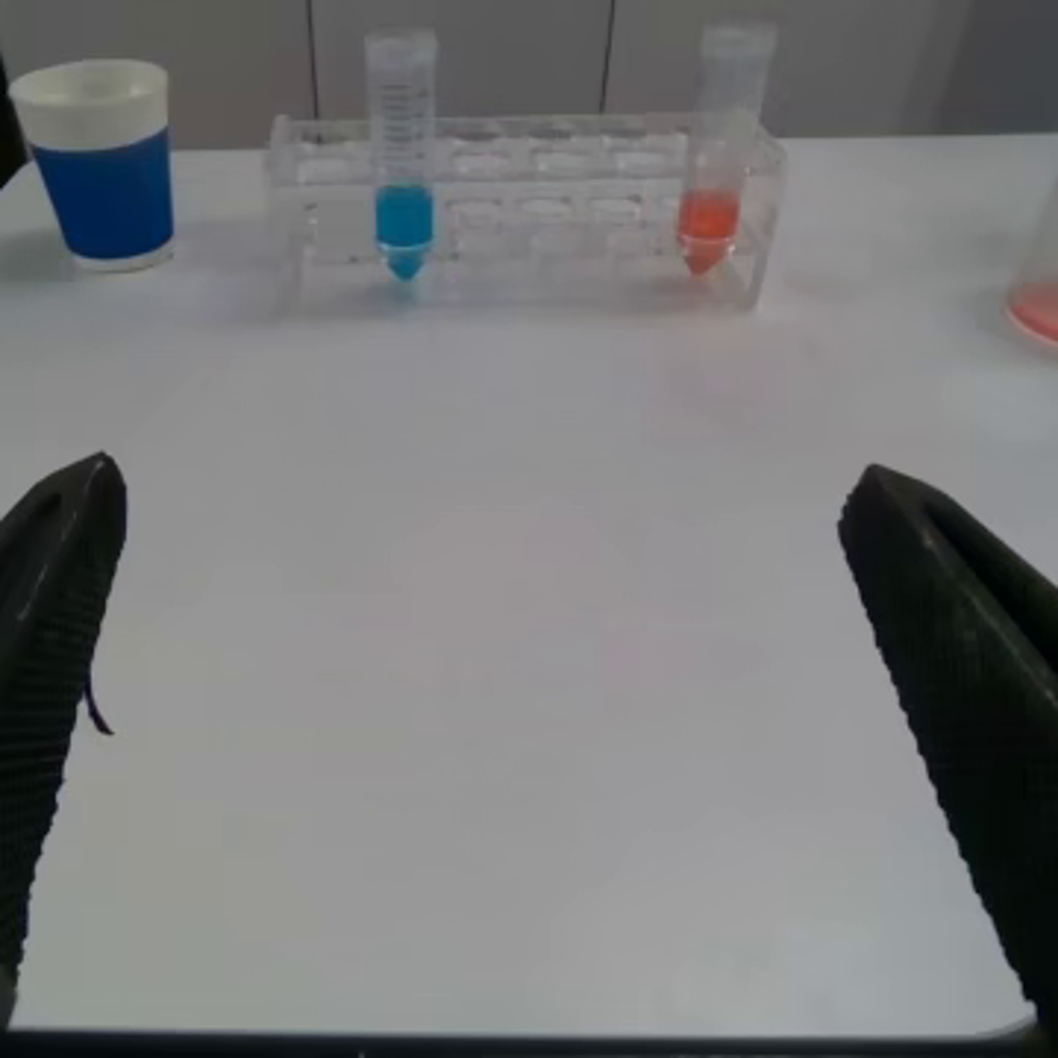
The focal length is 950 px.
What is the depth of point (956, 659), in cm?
9.6
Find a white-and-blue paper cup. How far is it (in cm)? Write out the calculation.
Position in the image: (95, 104)
Edges: (87, 63), (96, 268)
Size in pixels = √((96 - 87)² + (268 - 63)²) = 205 px
True size ≈ 10.6 cm
Distance = focal length · true size / size in pixels = 950 · 10.6 / 205 = 49.1 cm
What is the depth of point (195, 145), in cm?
128.6
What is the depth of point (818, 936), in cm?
23.0
